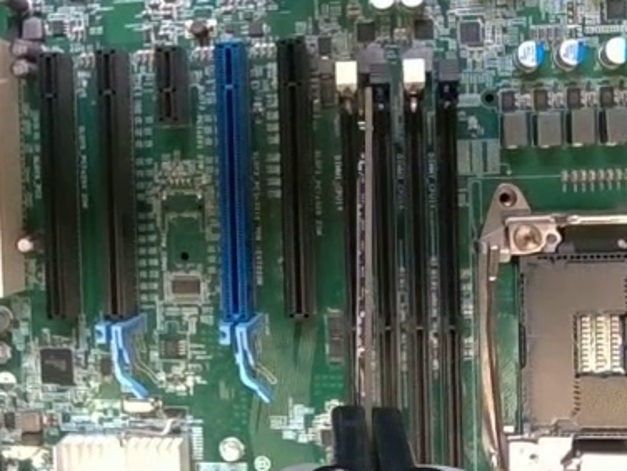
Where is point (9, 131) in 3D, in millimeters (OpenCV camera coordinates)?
(-103, -35, 219)

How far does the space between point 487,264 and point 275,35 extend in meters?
0.103

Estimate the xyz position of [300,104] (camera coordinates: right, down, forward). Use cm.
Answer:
(-0.4, -4.3, 21.2)

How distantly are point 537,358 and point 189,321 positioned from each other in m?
0.116

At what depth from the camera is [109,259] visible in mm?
219

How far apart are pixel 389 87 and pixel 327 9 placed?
0.038 metres

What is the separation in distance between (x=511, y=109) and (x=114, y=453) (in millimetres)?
174

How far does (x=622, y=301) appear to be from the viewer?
0.210 meters

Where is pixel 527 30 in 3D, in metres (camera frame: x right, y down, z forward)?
(0.069, -0.066, 0.206)

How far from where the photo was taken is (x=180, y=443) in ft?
0.744

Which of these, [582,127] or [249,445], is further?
[249,445]

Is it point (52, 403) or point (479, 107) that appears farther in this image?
point (52, 403)

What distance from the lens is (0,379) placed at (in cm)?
23.7

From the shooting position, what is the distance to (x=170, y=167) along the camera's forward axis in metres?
0.224

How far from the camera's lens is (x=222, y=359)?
0.747 ft

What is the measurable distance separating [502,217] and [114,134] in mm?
131

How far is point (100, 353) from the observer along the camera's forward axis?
23.3 centimetres

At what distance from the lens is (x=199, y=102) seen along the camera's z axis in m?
0.220

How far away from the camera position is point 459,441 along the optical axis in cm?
21.9

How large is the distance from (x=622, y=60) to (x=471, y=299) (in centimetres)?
8.8
